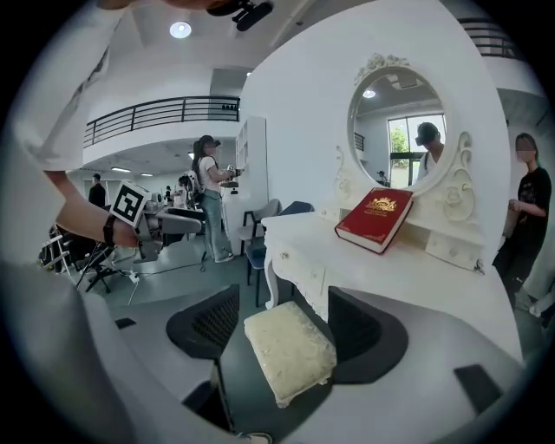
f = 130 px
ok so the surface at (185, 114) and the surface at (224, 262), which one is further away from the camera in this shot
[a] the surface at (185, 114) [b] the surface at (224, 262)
a
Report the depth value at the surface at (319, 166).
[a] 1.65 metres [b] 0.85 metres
b
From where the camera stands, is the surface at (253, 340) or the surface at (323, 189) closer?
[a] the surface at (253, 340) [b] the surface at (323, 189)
a
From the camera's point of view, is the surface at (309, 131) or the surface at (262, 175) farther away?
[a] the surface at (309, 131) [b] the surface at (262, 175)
b
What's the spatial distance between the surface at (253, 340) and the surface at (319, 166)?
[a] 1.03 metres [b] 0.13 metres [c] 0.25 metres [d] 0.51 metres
a
